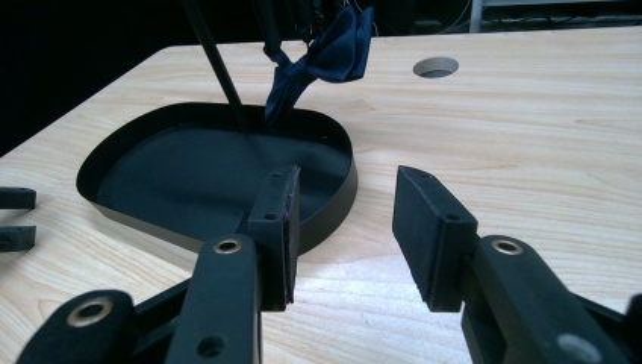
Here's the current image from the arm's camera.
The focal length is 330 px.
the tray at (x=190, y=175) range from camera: 0.33 metres
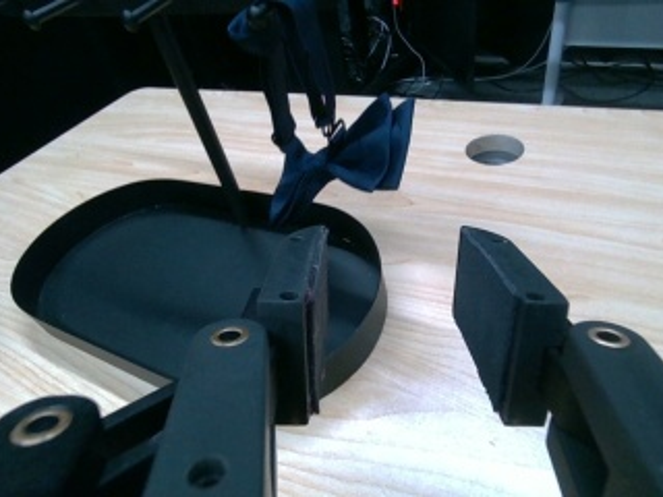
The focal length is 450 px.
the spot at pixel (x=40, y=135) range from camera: 1.21 metres
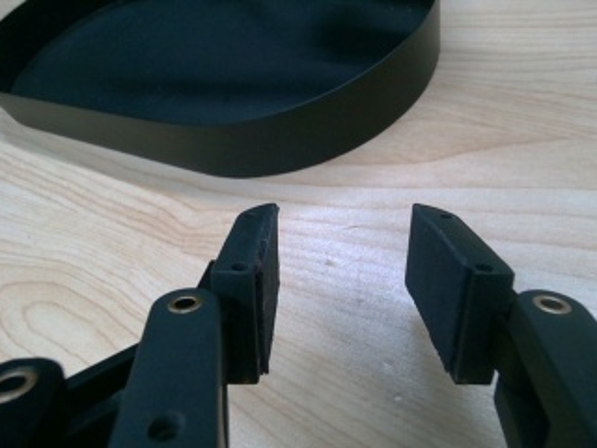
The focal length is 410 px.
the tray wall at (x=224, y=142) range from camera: 0.15 metres
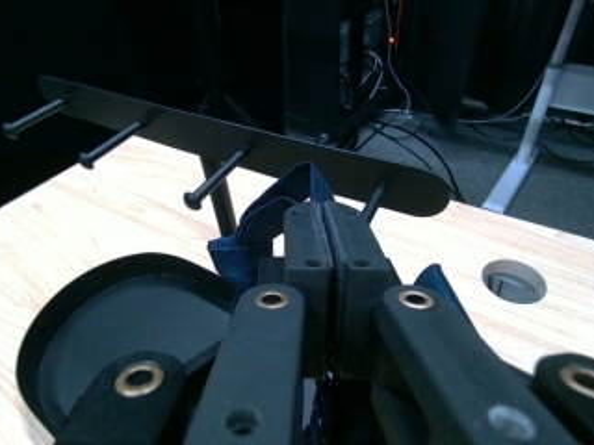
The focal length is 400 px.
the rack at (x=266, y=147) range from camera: 0.18 metres
